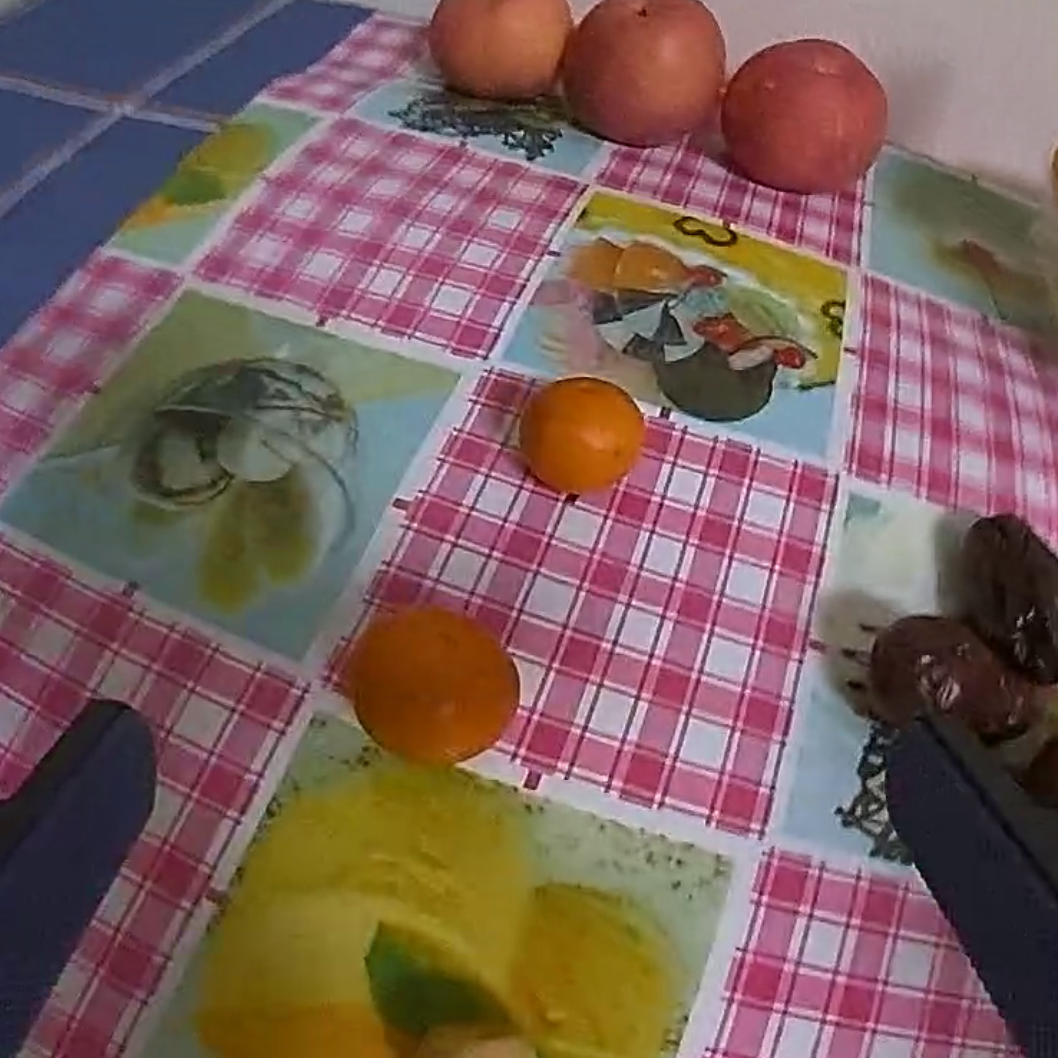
the small orange real width	38 mm.
